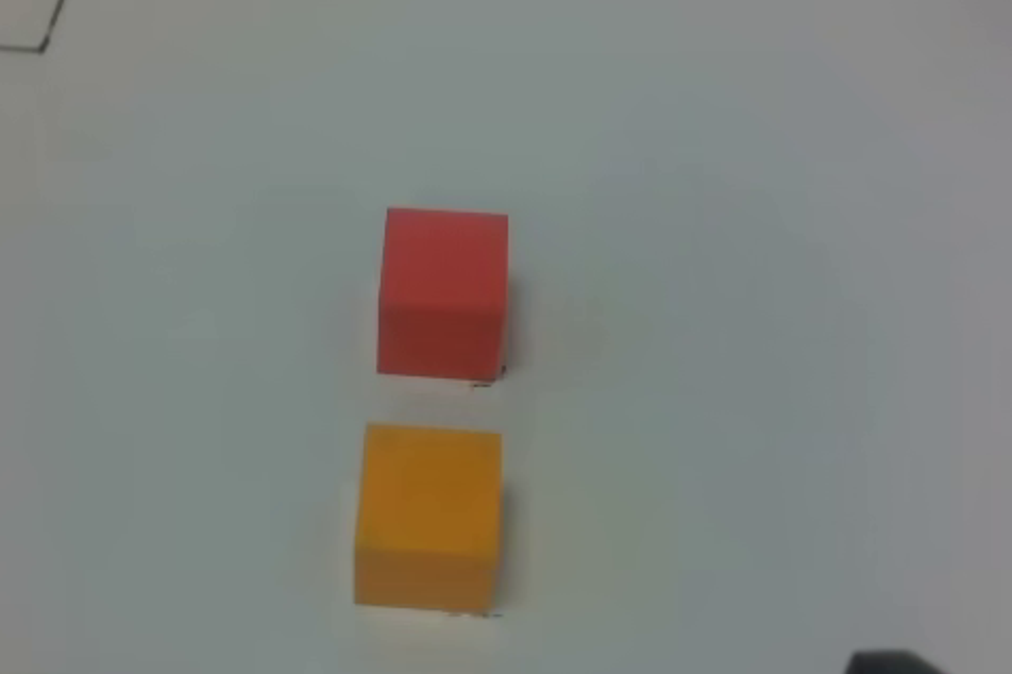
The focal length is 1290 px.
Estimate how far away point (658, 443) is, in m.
0.431
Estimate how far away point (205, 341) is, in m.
0.447
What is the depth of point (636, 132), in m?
0.511
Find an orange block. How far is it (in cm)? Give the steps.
Pixel: (428, 536)
Edge pixels: (423, 607), (436, 431)
Span in pixels = √((436 - 423)² + (607 - 431)²) = 176 px
Actual span ≈ 5.3 cm
Depth = focal length × actual span / span in pixels = 1290 × 5.3 / 176 = 38.8 cm
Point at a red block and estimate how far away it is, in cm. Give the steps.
Pixel: (445, 260)
Edge pixels: (438, 378), (448, 214)
Span in pixels = √((448 - 438)² + (378 - 214)²) = 164 px
Actual span ≈ 5.5 cm
Depth = focal length × actual span / span in pixels = 1290 × 5.5 / 164 = 43.3 cm
